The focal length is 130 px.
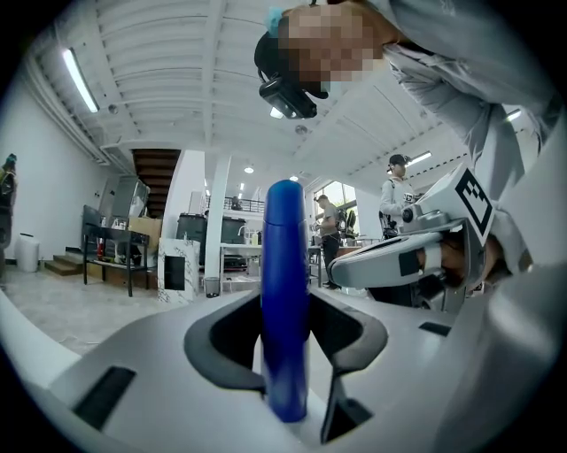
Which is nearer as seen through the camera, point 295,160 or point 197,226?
point 197,226

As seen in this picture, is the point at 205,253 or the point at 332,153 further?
the point at 332,153

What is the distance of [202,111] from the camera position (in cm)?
145.0

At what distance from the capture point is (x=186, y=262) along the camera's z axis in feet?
4.49

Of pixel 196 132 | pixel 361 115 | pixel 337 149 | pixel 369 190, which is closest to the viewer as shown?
pixel 361 115

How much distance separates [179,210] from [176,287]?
1715 mm

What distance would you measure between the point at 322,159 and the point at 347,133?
0.95 m

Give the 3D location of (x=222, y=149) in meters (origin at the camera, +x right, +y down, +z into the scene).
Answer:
(-1.172, -1.472, 2.237)

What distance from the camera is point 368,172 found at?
306.7 cm

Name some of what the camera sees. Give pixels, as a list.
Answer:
- bottle [285, 301]

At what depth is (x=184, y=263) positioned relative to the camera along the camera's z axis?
4.450 ft

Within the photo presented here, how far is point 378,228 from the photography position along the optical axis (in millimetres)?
4388

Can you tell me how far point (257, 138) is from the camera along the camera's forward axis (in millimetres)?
2358

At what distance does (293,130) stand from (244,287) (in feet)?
9.60

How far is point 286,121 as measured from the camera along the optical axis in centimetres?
197.5

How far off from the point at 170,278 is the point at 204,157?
12.459ft

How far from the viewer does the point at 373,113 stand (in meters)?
1.59

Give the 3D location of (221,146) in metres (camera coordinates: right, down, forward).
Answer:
(-1.200, -1.537, 2.239)
